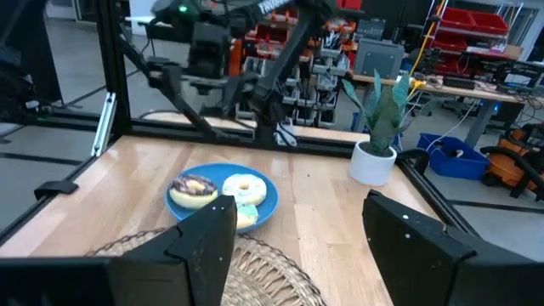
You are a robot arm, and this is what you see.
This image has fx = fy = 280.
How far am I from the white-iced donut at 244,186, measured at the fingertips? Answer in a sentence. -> It's 39.6 centimetres.
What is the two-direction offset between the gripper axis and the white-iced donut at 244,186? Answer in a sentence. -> It's 6.4 centimetres left and 17.4 centimetres down in the gripper's frame.
